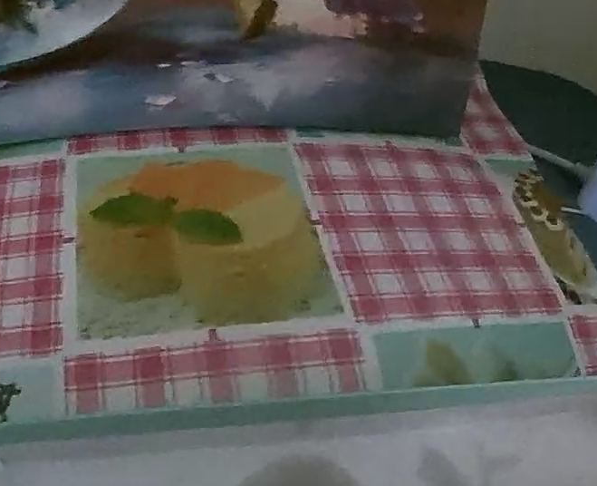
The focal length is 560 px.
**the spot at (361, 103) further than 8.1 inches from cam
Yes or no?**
Yes.

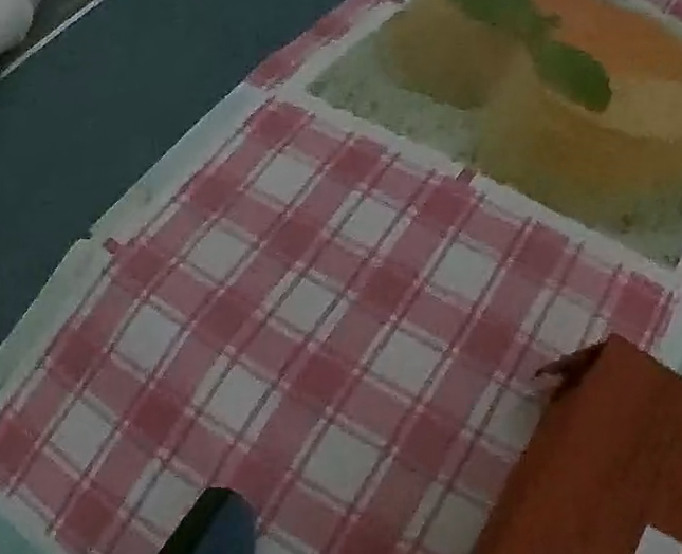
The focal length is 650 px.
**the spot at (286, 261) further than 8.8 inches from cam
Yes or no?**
No.

